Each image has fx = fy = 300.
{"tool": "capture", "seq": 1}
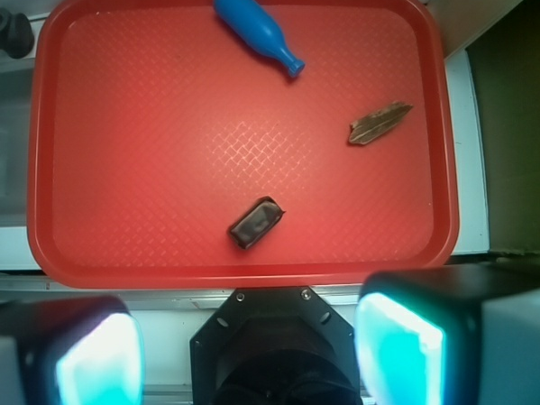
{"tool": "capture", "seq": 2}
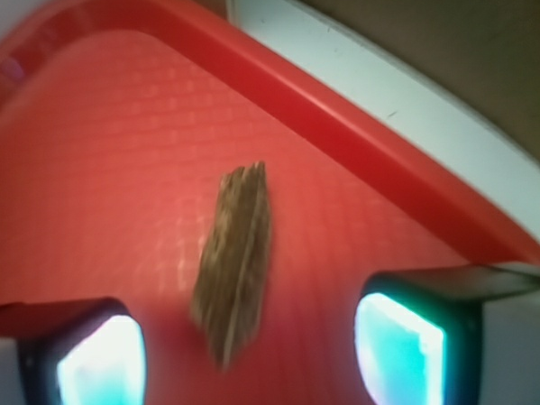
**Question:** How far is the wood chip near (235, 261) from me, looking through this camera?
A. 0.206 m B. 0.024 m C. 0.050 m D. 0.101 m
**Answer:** D

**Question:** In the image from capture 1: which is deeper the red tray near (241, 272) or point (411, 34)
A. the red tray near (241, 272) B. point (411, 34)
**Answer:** B

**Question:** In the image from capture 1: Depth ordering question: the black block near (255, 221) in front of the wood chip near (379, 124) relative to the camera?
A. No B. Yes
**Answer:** B

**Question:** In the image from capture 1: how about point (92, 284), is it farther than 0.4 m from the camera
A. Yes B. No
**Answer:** B

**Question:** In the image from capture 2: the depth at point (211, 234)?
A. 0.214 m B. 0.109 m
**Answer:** B

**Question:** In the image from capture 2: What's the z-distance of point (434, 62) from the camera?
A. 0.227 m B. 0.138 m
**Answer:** B

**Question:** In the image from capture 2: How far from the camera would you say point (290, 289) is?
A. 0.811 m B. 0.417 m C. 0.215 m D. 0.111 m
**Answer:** D

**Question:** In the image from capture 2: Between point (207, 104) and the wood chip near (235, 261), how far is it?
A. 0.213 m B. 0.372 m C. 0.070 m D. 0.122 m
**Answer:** C

